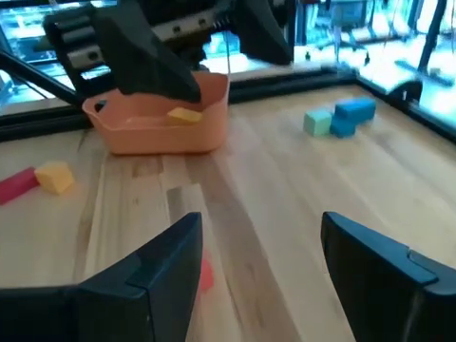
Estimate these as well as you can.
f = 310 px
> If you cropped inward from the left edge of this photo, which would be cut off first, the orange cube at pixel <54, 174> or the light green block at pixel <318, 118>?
The orange cube
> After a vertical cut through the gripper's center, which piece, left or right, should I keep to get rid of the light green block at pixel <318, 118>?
Left
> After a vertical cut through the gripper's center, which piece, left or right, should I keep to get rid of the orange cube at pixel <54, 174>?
Right
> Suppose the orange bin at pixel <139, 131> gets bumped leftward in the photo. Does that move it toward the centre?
No
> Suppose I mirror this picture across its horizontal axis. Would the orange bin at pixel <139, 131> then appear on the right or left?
Left
